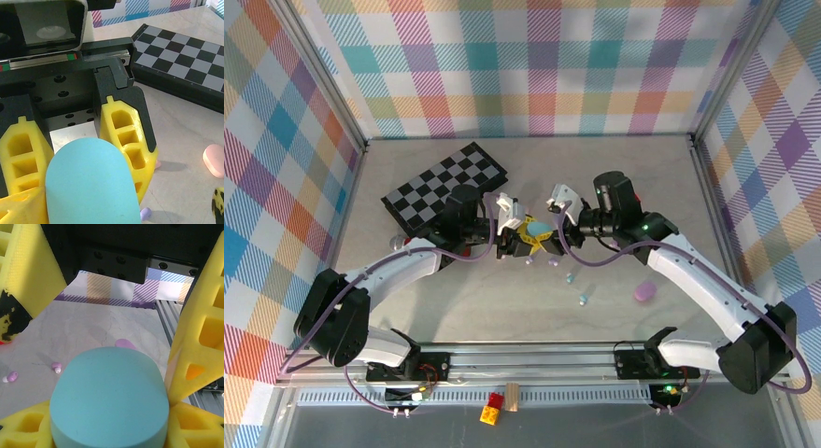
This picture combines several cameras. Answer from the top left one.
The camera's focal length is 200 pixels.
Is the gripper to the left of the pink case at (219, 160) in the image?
yes
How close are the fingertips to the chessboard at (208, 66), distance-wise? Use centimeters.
About 44.0 cm.
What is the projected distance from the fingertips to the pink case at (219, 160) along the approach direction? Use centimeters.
Roughly 21.3 cm.
